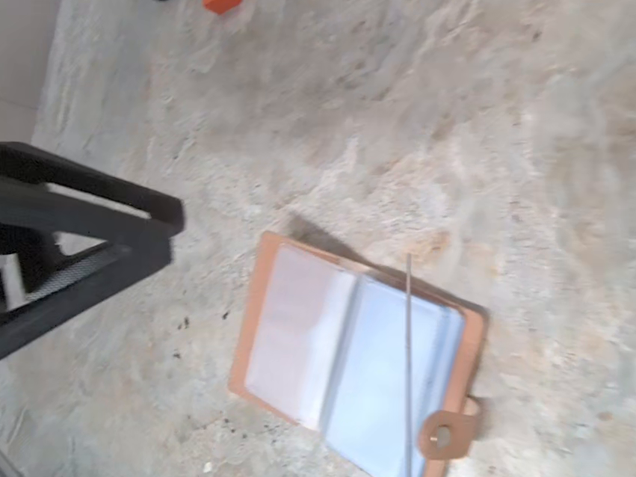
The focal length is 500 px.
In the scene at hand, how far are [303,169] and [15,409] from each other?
1.514 feet

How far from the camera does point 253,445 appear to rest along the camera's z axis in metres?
0.365

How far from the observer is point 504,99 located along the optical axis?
0.852ft

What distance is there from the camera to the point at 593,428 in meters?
0.212

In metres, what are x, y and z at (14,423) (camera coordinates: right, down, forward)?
(-0.319, 0.186, 0.617)

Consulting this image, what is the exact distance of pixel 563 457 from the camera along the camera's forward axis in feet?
0.723

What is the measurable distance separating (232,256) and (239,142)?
8.3cm

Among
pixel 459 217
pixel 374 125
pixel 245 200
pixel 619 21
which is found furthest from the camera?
pixel 245 200

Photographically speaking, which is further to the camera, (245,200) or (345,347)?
(245,200)

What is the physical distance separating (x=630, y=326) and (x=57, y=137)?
616 mm

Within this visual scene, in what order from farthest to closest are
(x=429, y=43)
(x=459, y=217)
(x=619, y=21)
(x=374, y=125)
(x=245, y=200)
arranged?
1. (x=245, y=200)
2. (x=374, y=125)
3. (x=429, y=43)
4. (x=459, y=217)
5. (x=619, y=21)

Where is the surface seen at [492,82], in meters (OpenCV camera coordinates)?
(0.097, -0.080, 0.266)

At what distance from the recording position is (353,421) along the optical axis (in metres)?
0.293

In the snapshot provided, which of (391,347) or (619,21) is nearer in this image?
(619,21)

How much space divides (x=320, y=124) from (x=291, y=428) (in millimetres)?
191

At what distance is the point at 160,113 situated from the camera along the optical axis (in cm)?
49.3

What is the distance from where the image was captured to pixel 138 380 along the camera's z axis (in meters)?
0.467

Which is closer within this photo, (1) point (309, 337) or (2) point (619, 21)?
(2) point (619, 21)

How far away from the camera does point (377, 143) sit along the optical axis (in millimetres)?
317

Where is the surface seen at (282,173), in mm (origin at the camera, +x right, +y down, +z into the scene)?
(-22, -43, 373)

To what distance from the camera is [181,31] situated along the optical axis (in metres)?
0.484

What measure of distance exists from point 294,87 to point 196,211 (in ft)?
0.429

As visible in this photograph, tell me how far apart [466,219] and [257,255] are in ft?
0.482
